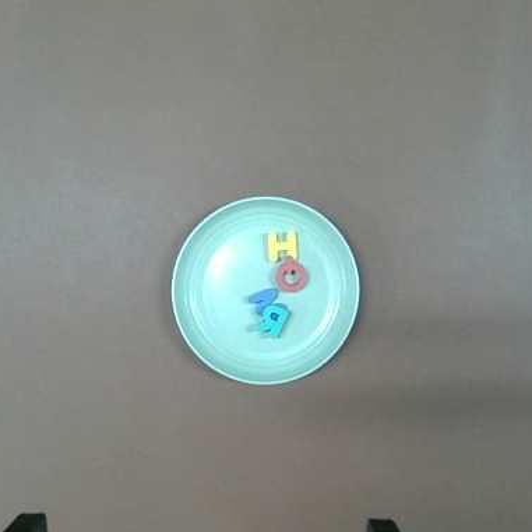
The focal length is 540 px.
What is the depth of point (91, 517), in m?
0.638
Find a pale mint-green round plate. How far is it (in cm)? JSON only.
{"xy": [224, 266], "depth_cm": 59.3}
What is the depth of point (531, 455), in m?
0.619
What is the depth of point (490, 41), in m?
0.561
